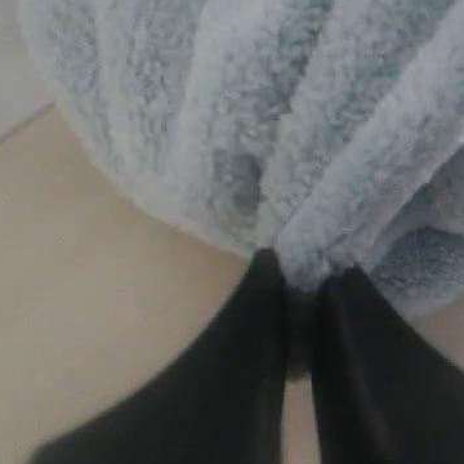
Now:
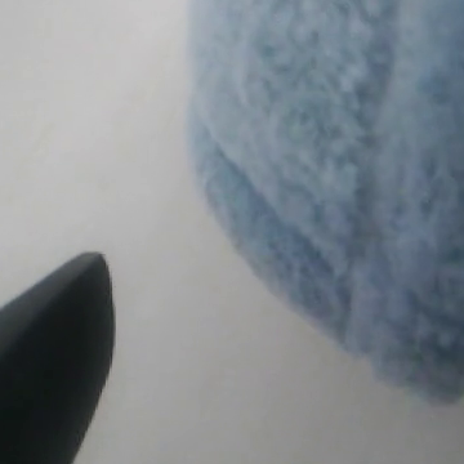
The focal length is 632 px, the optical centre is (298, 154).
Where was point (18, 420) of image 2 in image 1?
on the gripper
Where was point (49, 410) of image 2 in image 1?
on the gripper
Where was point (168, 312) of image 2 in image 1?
out of view
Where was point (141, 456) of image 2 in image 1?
out of view
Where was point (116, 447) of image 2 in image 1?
out of view
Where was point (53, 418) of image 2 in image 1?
on the gripper
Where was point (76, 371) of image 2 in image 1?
on the gripper
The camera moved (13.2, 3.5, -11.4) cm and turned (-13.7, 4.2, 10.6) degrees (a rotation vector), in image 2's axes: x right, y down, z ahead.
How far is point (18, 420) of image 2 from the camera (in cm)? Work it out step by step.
In image 1: it moves with the camera, so can't triangulate
Depth ≈ 7.7 cm
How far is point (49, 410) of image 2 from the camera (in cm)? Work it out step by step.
In image 1: it moves with the camera, so can't triangulate
Depth ≈ 8.6 cm
